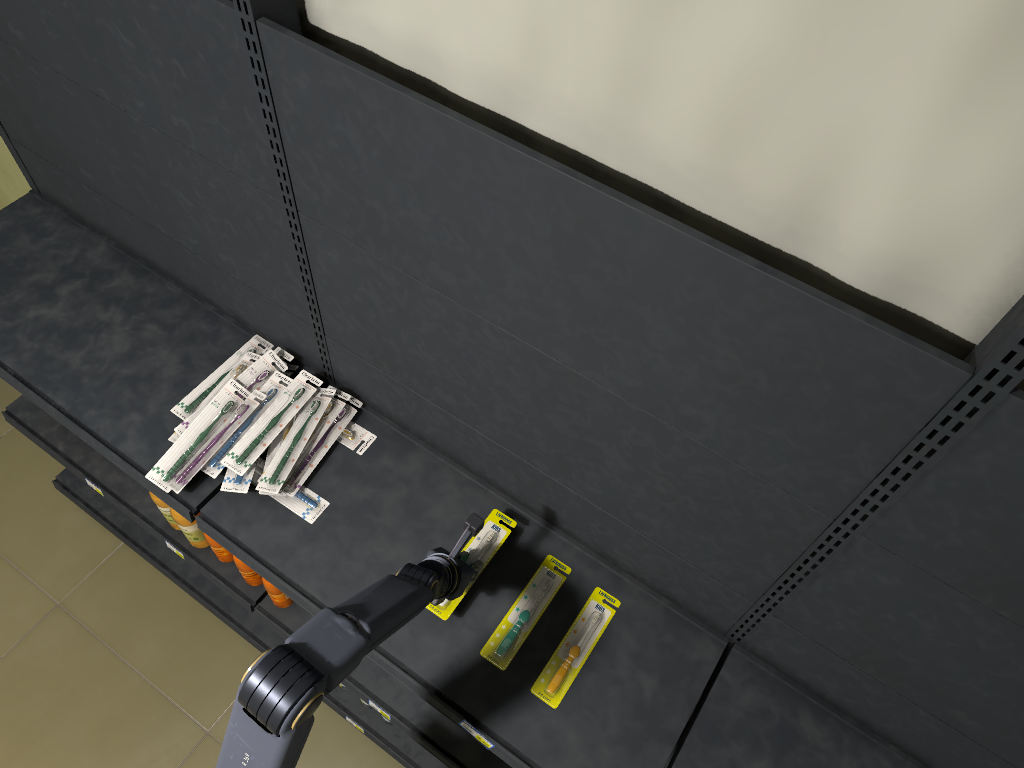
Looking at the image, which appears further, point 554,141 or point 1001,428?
point 554,141

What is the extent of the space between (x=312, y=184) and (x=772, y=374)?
2.242ft

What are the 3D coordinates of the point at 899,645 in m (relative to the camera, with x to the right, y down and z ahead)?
(0.521, 0.352, 1.046)

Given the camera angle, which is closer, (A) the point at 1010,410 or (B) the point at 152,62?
(A) the point at 1010,410

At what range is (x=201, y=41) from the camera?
1025mm

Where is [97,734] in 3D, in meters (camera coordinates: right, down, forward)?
(-1.100, 0.930, 2.064)

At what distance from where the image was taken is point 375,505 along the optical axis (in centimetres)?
142.1

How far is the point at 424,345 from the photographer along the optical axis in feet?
4.073

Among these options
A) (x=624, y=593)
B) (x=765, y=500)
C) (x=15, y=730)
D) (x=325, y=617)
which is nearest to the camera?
(x=325, y=617)

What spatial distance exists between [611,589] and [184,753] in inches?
54.74

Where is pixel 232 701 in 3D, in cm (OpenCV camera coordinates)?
(-76.5, 86.9, 213.0)

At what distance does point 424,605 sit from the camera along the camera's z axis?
3.429 feet

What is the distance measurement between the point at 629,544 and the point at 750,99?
2.565ft

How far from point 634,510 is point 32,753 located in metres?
1.825

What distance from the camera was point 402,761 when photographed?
6.505 ft

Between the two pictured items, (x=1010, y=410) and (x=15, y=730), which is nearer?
(x=1010, y=410)

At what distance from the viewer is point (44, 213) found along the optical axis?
70.06 inches

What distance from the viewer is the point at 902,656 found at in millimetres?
1059

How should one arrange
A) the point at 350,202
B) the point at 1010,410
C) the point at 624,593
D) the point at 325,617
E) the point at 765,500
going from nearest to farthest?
the point at 1010,410, the point at 325,617, the point at 765,500, the point at 350,202, the point at 624,593

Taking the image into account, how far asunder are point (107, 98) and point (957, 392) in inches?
51.86

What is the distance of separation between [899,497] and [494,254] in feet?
1.785

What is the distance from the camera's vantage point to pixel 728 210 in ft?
2.732

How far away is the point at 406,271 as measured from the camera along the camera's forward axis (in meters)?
1.121
